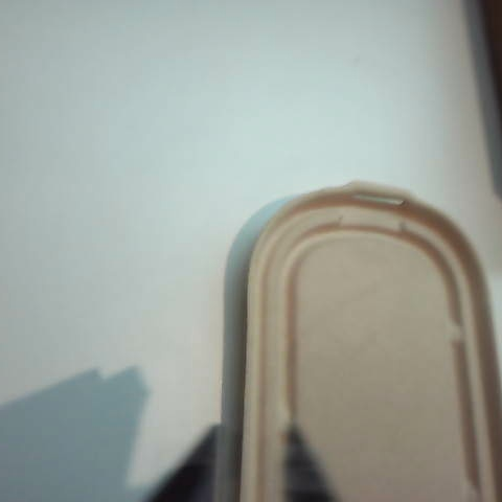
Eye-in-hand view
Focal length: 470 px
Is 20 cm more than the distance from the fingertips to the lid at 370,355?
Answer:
Yep
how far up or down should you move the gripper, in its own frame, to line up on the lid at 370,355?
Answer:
6.9 cm down
